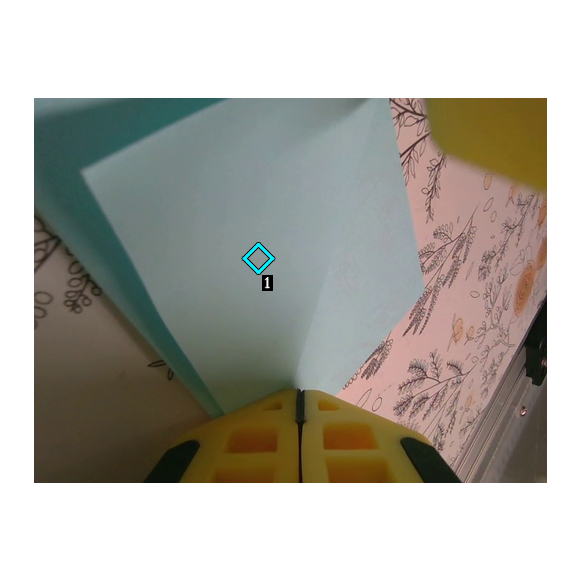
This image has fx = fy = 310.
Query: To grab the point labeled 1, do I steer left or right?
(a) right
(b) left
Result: (b)
